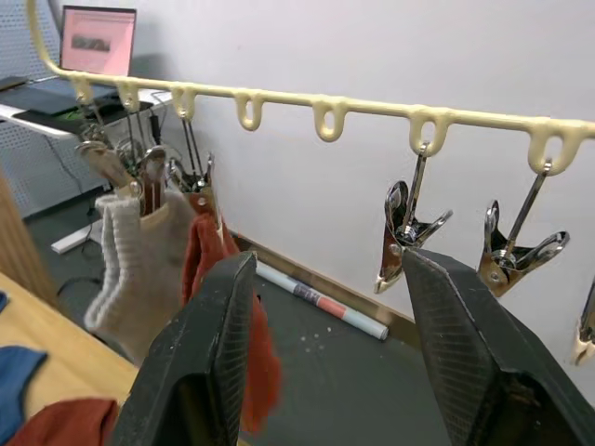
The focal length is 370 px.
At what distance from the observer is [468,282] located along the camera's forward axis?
7.5cm

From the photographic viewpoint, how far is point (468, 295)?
7.1 centimetres

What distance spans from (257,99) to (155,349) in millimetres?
145

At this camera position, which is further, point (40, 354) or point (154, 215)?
point (40, 354)

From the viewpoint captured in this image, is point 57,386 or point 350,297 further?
point 350,297

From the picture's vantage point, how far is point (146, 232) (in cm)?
21.2

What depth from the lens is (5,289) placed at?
387 millimetres

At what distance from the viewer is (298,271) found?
52.64 inches

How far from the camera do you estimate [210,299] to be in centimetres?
7.4

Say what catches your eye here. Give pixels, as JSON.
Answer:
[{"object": "free clip", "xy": [407, 233]}]

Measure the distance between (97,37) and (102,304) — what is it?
1.200 meters

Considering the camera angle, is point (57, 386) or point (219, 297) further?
point (57, 386)

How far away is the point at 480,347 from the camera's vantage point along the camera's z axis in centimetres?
6.3

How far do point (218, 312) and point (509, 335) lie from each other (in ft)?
0.173

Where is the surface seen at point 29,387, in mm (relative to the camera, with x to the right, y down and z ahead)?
(-227, 144, 303)

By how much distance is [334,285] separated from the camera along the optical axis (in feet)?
4.171

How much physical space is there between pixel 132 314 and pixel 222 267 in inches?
6.65

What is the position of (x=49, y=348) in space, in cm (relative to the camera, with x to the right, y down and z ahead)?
(-23.1, 12.2, 33.3)
